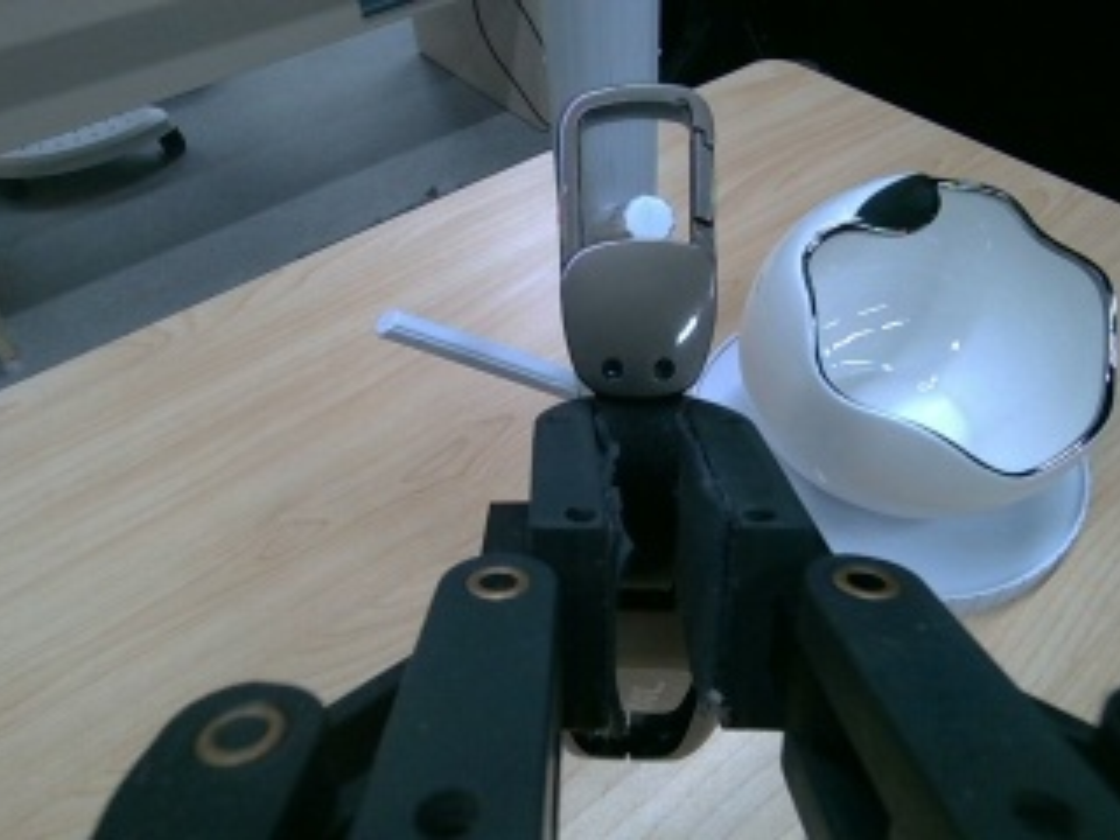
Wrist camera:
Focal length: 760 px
**In a left-to-right mirrored copy of this picture, which half holds the white bowl-shaped holder located at (943,351): right or left?**
Left

**If the robot grabbed at the view's centre and missed the white bowl-shaped holder located at (943,351), on which side of the white bowl-shaped holder located at (943,351) did that attempt land, left or right?**
Left

